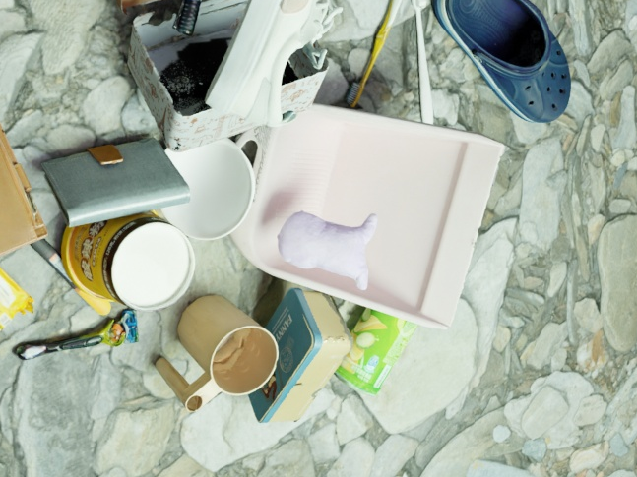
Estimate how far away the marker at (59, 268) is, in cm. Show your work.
Edge pixels: (35, 241), (109, 313)
Physical size parallel to the image plane ≈ 11.3 cm
Size in the image = sqrt((109 - 35)^2 + (313 - 241)^2) = 103 px
Focal length ≈ 900 px
Depth = focal length * physical size / size in the image = 900 * 11.3 / 103 = 98.7 cm
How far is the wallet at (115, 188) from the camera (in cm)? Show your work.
Edge pixels: (55, 196), (178, 170)
Physical size parallel to the image plane ≈ 13.0 cm
Size in the image = sqrt((178 - 55)^2 + (196 - 170)^2) = 126 px
Depth = focal length * physical size / size in the image = 900 * 13.0 / 126 = 92.9 cm
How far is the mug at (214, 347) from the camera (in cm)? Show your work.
Edge pixels: (181, 313), (270, 381)
Physical size parallel to the image plane ≈ 12.9 cm
Size in the image = sqrt((270 - 181)^2 + (381 - 313)^2) = 112 px
Depth = focal length * physical size / size in the image = 900 * 12.9 / 112 = 103.7 cm
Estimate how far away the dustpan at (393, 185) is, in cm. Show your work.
Edge pixels: (254, 167), (478, 234)
Physical size parallel to the image plane ≈ 26.0 cm
Size in the image = sqrt((478 - 254)^2 + (234 - 167)^2) = 234 px
Depth = focal length * physical size / size in the image = 900 * 26.0 / 234 = 100.0 cm
